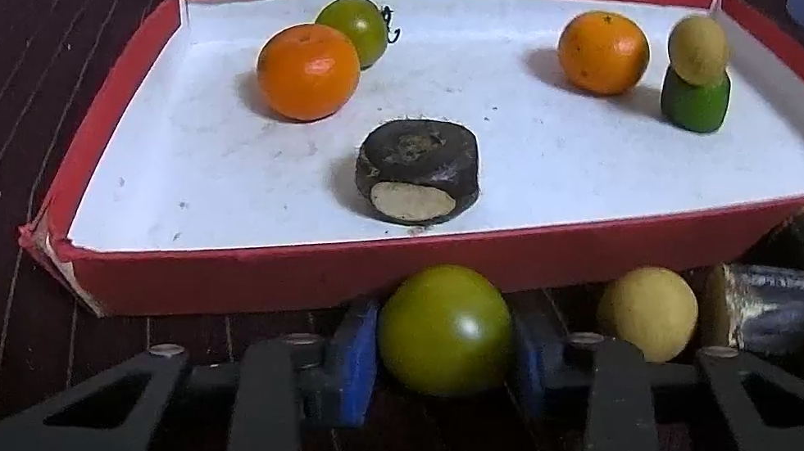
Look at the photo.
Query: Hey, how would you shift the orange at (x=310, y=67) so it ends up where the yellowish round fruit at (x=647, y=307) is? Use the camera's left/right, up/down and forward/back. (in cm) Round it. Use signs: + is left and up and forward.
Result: [-11, -8, -8]
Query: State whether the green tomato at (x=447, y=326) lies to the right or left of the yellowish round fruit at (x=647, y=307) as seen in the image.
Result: left
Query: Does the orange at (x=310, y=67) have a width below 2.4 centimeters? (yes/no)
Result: no
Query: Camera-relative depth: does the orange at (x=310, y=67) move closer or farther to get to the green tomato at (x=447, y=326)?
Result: closer
